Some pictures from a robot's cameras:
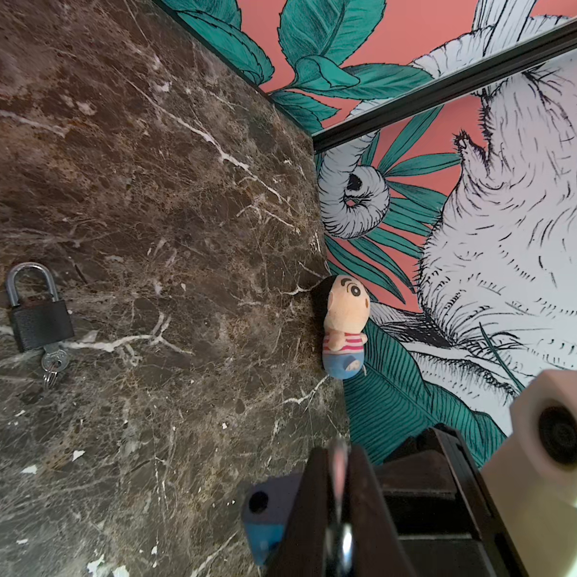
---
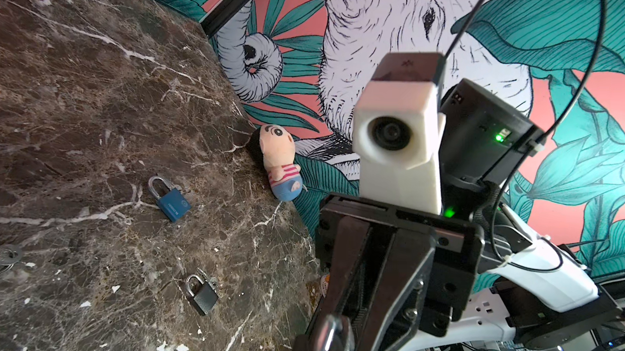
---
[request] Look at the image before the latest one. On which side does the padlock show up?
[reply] left
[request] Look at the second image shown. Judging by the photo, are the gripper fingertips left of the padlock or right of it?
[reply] right
